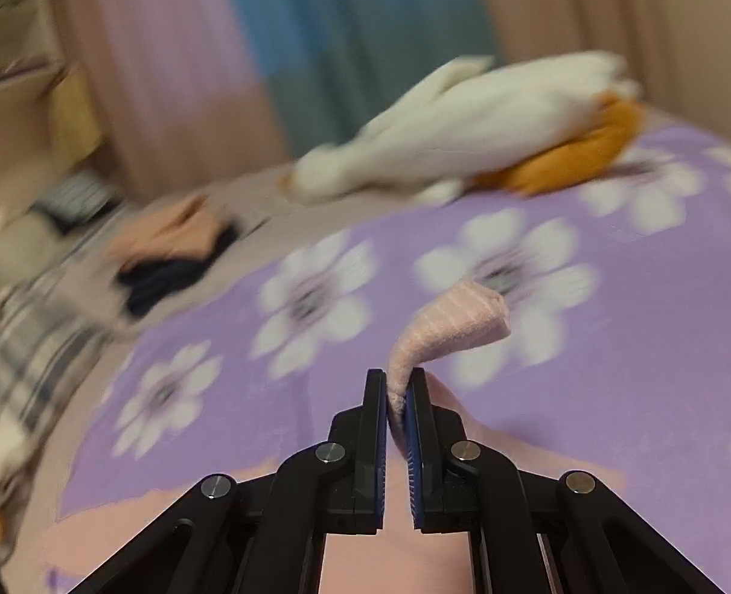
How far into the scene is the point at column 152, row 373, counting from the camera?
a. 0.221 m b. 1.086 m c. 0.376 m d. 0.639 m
d

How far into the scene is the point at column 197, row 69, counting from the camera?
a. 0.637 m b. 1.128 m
b

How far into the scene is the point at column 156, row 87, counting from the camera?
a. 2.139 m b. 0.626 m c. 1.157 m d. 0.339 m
c

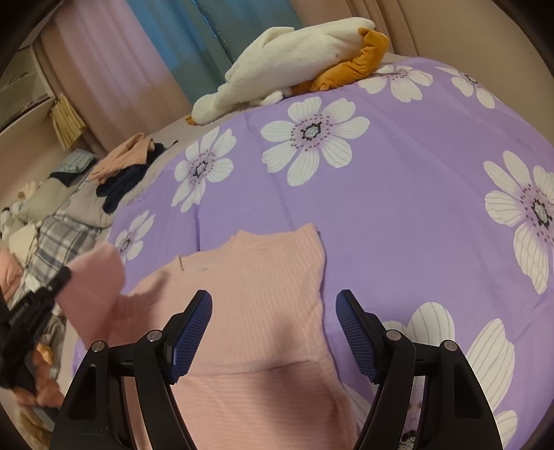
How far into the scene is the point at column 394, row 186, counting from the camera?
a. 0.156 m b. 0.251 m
b

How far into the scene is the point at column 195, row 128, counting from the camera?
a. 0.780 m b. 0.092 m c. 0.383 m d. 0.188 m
a

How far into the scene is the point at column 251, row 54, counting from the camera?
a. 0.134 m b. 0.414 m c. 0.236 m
b

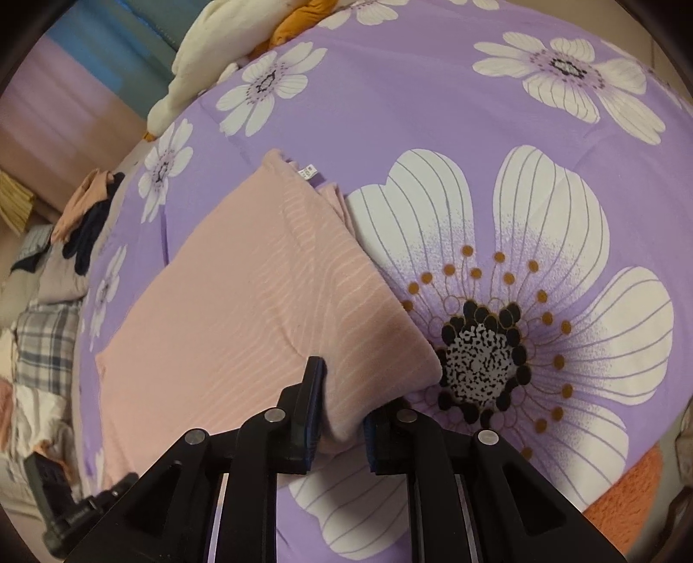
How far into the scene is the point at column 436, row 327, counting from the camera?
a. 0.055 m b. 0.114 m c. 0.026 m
b

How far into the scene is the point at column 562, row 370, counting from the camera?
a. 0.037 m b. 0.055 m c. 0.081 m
c

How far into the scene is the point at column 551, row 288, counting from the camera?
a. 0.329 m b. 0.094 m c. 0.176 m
b

